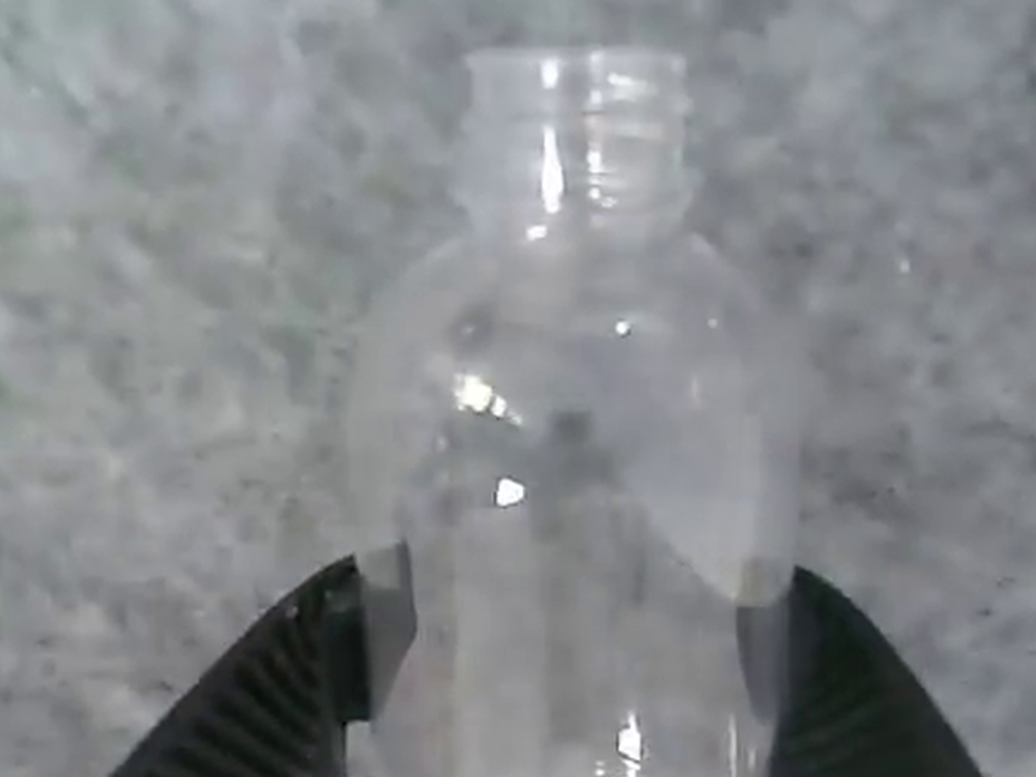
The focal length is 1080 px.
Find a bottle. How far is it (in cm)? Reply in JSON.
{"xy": [576, 408], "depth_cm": 11.5}
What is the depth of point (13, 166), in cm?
11.2
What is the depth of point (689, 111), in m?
0.112
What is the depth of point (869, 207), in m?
0.117
